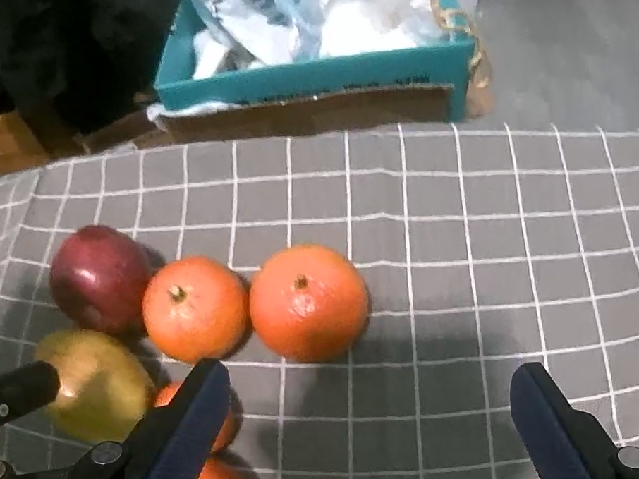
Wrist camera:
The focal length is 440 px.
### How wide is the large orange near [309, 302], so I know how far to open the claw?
6.5 cm

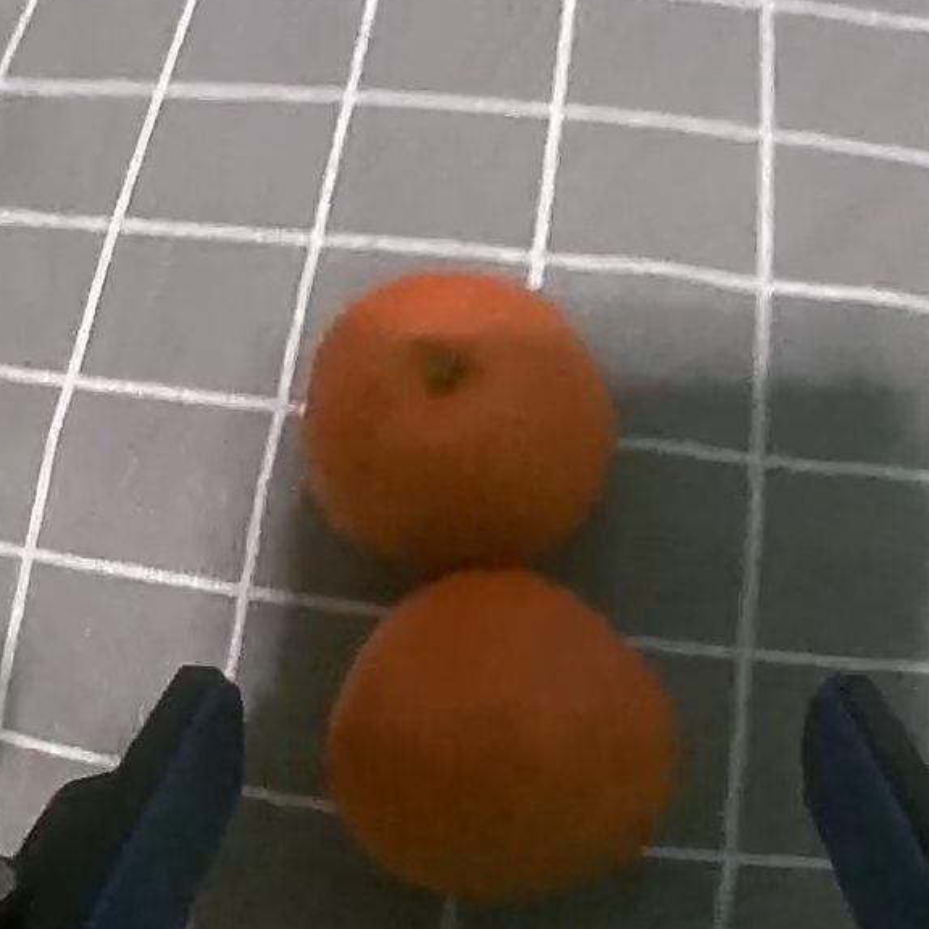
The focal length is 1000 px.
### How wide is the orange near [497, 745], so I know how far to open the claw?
4.2 cm

